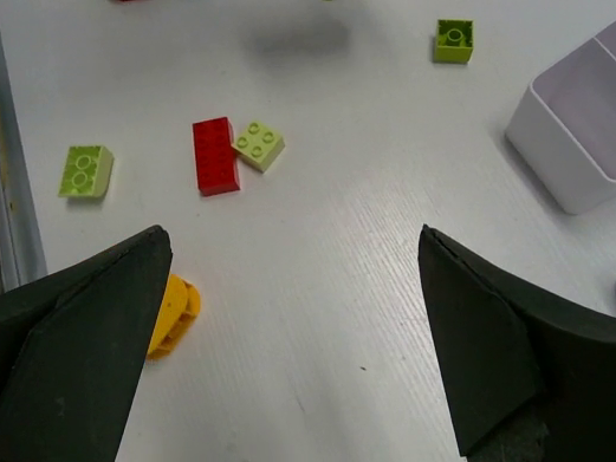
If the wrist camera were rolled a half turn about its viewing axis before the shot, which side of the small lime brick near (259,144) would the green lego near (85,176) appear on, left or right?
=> Right.
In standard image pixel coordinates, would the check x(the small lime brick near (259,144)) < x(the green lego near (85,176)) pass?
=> No.
